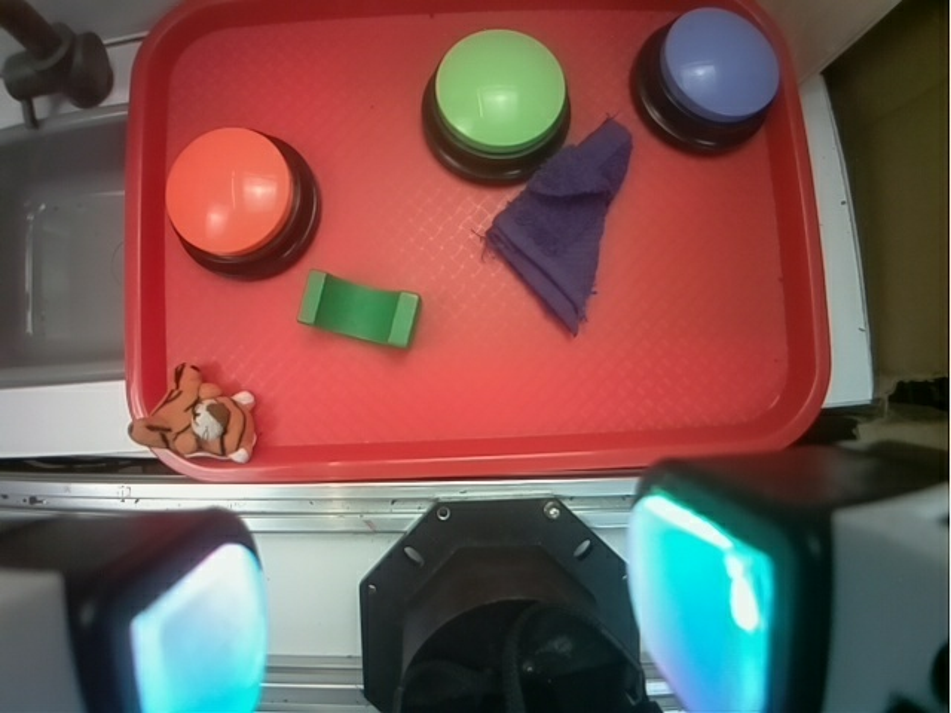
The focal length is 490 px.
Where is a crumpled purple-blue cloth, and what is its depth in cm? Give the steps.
Position in the image: (572, 225)
Endpoints: (526, 285), (628, 171)
Size in pixels = √((628 − 526)² + (285 − 171)²) = 153 px
Actual size ≈ 9.2 cm
Distance = focal length × actual size ÷ size in pixels = 490 × 9.2 ÷ 153 = 29.5 cm
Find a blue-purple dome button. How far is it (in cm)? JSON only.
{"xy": [716, 69], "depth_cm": 26.6}
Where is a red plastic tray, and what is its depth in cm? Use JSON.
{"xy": [713, 372], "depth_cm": 29.0}
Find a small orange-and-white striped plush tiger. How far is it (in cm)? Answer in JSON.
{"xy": [196, 418], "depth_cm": 25.9}
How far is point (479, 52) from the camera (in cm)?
25.8
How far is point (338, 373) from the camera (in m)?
0.29
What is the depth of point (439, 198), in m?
0.29
